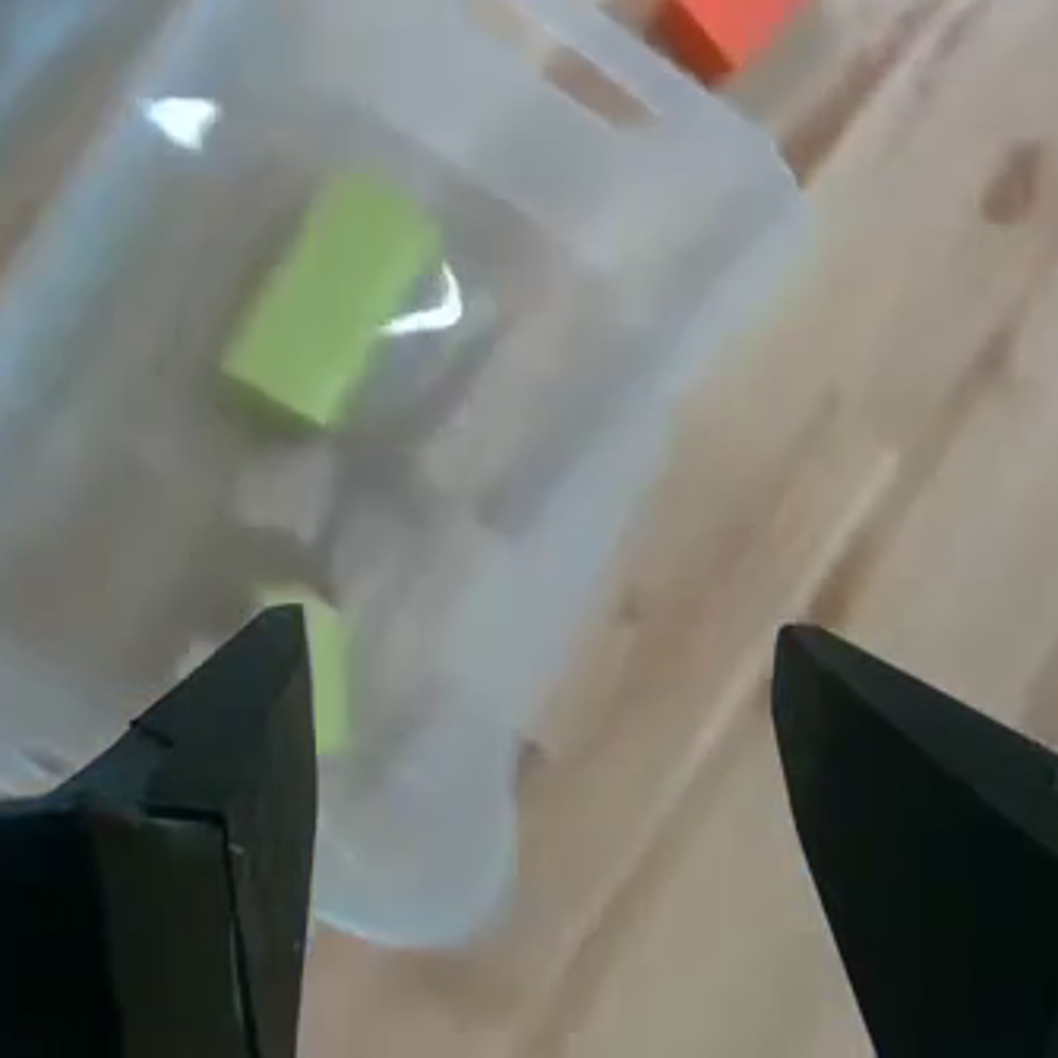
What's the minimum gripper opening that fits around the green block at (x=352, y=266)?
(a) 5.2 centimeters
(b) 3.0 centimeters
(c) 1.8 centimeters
(b)
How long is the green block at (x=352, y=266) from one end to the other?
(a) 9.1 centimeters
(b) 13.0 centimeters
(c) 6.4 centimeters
(c)
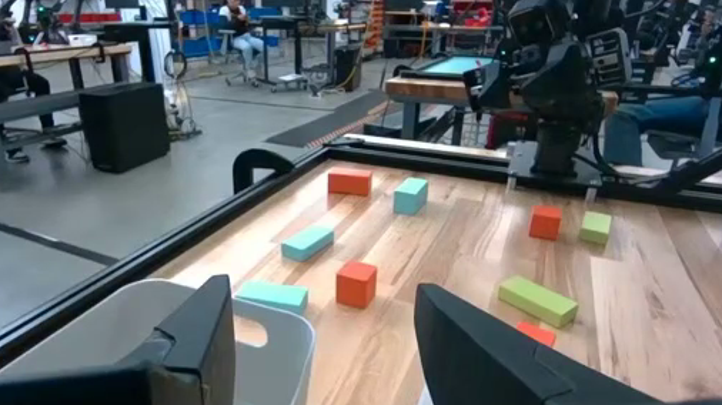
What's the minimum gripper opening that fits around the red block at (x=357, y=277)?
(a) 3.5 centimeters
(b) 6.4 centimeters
(a)
